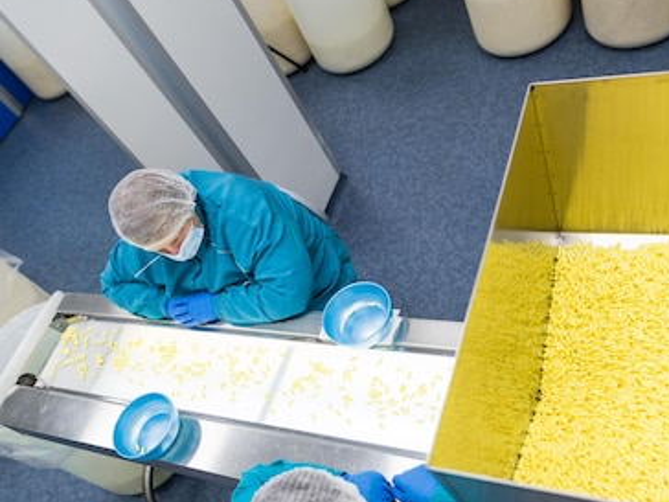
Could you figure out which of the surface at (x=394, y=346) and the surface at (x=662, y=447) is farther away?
the surface at (x=394, y=346)
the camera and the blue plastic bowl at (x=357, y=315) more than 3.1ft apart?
yes
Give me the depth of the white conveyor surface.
5.6ft
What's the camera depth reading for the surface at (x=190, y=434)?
5.4ft
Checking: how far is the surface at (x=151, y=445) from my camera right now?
5.5ft
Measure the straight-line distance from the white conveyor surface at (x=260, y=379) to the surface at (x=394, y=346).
1.0ft
